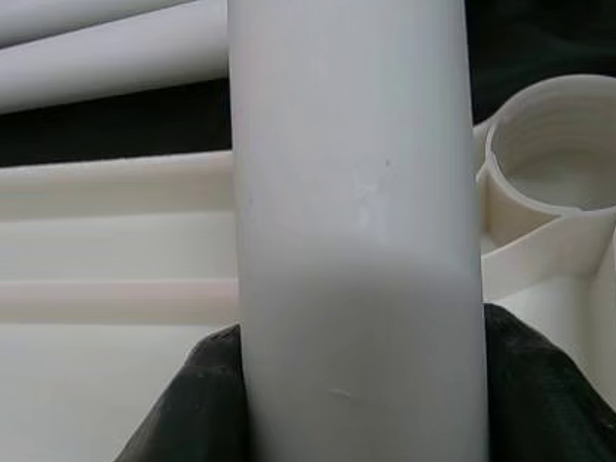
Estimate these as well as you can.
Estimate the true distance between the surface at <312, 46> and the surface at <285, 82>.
0.005 m
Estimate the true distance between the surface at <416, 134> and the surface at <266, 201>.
0.020 m
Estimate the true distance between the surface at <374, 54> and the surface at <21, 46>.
0.261 m
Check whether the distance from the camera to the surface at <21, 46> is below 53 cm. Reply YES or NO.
YES
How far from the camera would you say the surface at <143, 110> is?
0.290 m
